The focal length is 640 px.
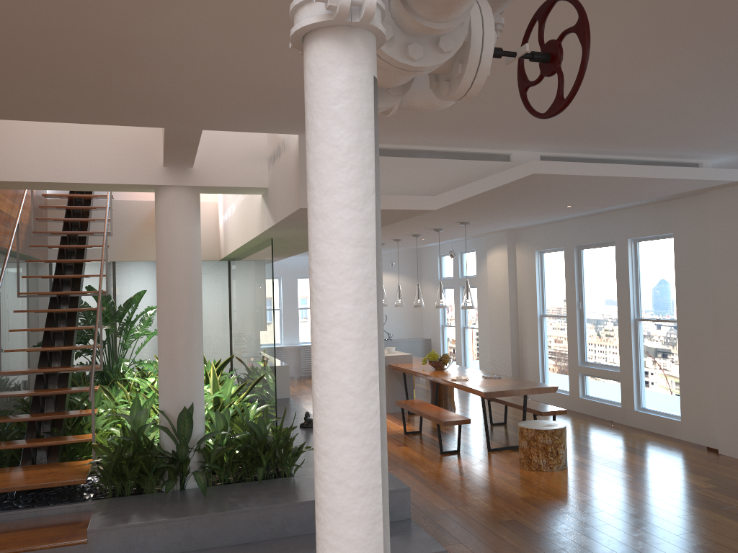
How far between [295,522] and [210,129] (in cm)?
258

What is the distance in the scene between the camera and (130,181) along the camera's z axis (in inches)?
180

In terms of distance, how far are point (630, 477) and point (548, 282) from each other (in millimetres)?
4363

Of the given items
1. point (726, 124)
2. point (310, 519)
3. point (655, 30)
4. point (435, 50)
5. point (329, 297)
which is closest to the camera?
point (329, 297)

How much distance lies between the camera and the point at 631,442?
713cm

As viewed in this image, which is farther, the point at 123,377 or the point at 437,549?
the point at 123,377

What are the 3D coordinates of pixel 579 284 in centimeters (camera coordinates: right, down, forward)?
(295, 11, 897)

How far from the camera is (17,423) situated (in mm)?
5531

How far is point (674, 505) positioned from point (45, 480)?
15.4 ft

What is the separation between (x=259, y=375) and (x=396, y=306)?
10.4 ft

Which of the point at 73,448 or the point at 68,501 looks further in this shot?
the point at 73,448

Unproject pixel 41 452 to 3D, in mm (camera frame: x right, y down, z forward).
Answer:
(-2552, 1373, 4980)

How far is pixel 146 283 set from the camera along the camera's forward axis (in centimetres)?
872

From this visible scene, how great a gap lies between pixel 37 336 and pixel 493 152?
6.45 m

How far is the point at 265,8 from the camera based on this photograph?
6.99 feet

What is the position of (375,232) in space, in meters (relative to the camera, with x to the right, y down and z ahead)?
(0.01, -0.06, 0.95)

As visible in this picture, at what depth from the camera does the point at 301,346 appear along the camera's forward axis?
13.8 metres

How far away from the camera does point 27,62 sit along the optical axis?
2.55 m

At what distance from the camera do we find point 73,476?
14.6 feet

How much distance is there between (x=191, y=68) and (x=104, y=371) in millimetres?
5670

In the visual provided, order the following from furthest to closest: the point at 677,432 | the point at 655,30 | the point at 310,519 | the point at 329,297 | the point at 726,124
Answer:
the point at 677,432, the point at 310,519, the point at 726,124, the point at 655,30, the point at 329,297

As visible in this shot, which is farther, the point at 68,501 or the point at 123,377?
the point at 123,377

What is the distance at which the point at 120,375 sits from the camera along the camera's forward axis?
7.27 m
